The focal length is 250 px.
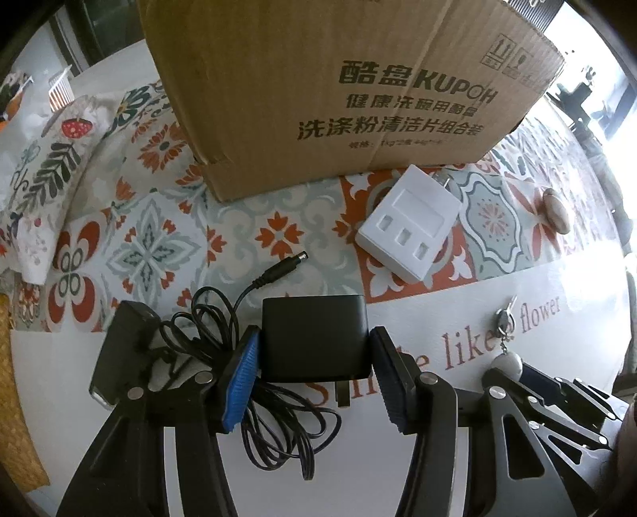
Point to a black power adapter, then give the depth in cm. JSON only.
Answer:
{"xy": [315, 338], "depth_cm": 11.0}

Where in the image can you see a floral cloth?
(48, 171)

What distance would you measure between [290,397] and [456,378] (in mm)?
113

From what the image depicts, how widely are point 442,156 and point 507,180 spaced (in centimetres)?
11.1

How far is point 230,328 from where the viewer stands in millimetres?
128

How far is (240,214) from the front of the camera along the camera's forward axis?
0.491 feet

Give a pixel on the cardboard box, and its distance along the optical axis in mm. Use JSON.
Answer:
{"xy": [339, 87], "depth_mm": 80}

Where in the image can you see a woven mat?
[16, 397]

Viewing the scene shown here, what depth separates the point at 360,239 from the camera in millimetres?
142

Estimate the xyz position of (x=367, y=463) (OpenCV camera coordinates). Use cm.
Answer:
(3.3, 12.4, 11.8)

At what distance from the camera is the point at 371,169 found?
0.160 metres

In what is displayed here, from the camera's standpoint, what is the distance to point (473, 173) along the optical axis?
0.183 meters

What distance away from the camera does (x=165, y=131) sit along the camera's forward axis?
163mm

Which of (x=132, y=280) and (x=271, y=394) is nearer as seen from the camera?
(x=271, y=394)

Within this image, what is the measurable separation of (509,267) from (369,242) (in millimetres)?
138

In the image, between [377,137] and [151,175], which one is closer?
[377,137]

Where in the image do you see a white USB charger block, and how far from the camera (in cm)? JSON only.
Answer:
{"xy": [410, 222], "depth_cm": 14.1}

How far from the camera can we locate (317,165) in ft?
0.451

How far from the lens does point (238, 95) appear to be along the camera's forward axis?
71 millimetres

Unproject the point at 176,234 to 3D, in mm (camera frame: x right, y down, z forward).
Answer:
(-92, -24, 142)

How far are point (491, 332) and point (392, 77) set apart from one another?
0.179 m

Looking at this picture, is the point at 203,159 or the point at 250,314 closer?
the point at 203,159
